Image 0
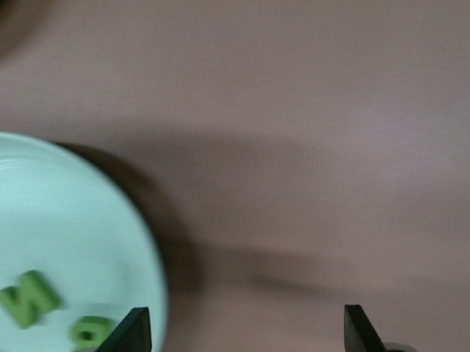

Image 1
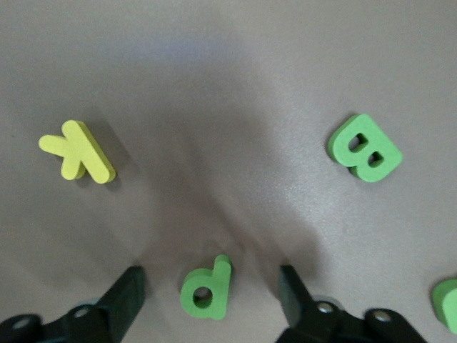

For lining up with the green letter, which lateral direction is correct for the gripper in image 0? left
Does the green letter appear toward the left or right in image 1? right
